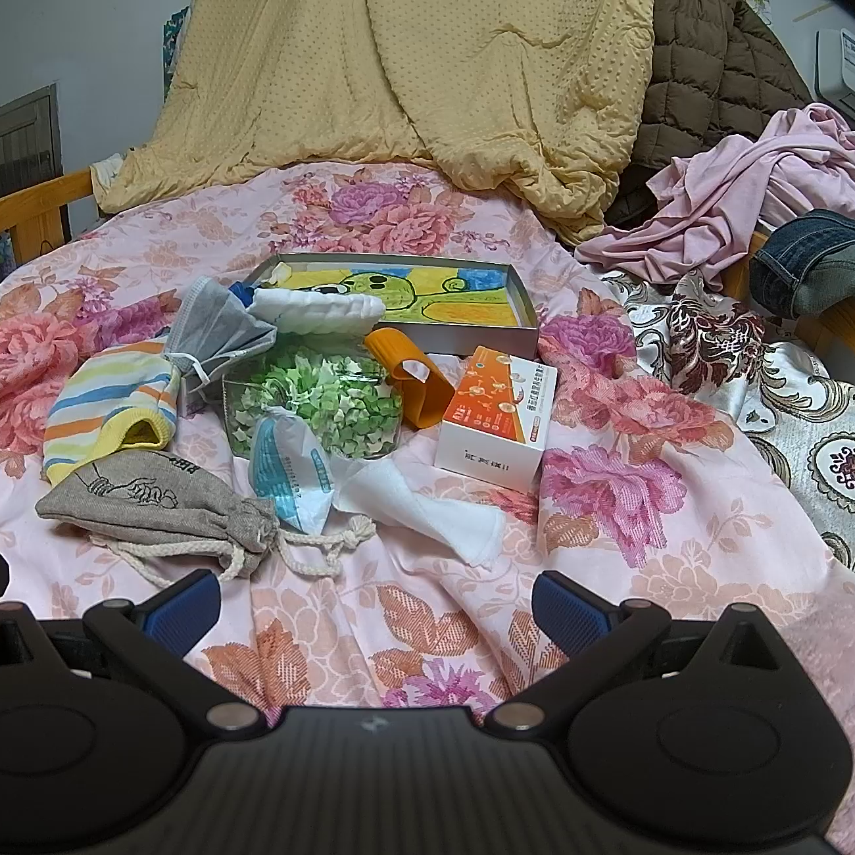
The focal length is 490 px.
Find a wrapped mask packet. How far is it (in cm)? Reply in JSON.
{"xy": [292, 474], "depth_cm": 29.0}
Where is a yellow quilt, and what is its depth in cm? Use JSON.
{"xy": [404, 99], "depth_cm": 80.7}
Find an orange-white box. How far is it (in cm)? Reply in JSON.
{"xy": [496, 421], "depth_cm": 34.4}
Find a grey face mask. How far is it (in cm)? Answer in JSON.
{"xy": [219, 323], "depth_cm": 35.1}
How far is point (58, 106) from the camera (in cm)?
108.6
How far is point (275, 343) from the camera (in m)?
0.39
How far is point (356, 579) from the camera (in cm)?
27.6
